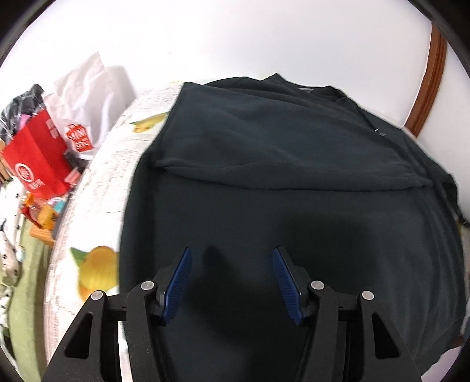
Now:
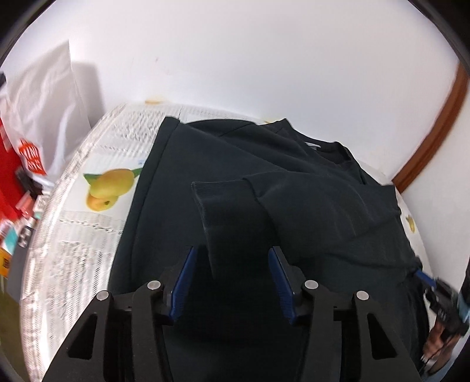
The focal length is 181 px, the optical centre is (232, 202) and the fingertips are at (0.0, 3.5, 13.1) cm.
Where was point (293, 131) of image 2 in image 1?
[284, 81]
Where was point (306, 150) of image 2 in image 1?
[300, 92]
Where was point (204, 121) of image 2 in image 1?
[213, 82]
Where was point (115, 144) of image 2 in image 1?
[150, 105]
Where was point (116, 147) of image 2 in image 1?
[151, 107]
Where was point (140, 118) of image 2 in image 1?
[166, 90]
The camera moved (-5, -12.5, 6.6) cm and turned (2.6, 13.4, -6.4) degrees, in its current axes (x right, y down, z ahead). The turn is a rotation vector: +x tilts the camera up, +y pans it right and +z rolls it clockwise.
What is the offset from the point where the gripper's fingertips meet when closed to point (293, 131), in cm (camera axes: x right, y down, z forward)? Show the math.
In image 1: (284, 81)
Lens distortion: too large to triangulate
Estimated depth ≈ 30.5 cm
Right of the camera ≈ 11.3 cm
Down from the camera ≈ -13.2 cm
Offset = (right, down, depth) - fingertips = (11.3, -13.2, 30.5) - (0.0, 3.5, 13.1) = (11.3, -16.7, 17.4) cm
Would closing now pinch that exact spot? no
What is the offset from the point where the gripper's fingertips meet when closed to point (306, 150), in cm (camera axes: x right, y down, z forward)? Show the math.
In image 1: (300, 92)
Lens distortion: too large to triangulate
Estimated depth ≈ 29.3 cm
Right of the camera ≈ 13.3 cm
Down from the camera ≈ -9.3 cm
Offset = (right, down, depth) - fingertips = (13.3, -9.3, 29.3) - (0.0, 3.5, 13.1) = (13.3, -12.8, 16.2) cm
Would closing now pinch that exact spot? no
